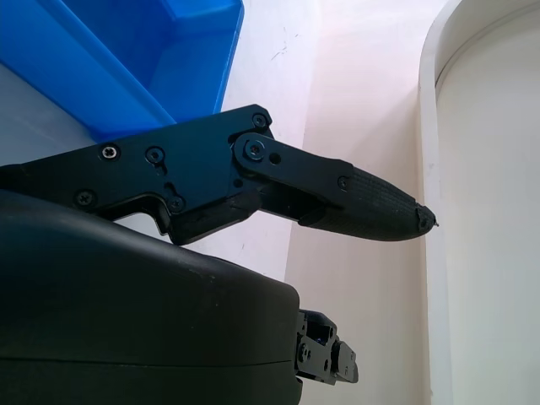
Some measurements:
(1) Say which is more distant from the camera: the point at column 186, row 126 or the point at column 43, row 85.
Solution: the point at column 43, row 85
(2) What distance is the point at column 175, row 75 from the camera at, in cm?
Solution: around 29.0 cm
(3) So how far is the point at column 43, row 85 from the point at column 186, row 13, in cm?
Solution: around 16.7 cm
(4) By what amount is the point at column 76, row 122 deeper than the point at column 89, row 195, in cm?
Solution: around 15.3 cm
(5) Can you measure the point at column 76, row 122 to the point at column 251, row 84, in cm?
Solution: around 30.7 cm
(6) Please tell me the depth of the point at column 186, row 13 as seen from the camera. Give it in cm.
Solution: around 30.7 cm
